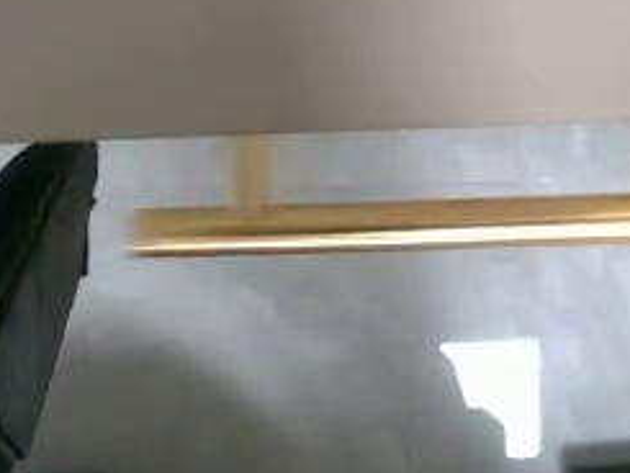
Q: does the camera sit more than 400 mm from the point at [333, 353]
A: Yep.
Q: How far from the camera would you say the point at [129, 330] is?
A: Around 664 mm.
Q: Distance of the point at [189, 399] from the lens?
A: Around 677 mm.
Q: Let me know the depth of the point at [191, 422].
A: Around 682 mm.
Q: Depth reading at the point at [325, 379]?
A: Around 662 mm.
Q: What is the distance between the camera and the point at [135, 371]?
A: Around 674 mm.
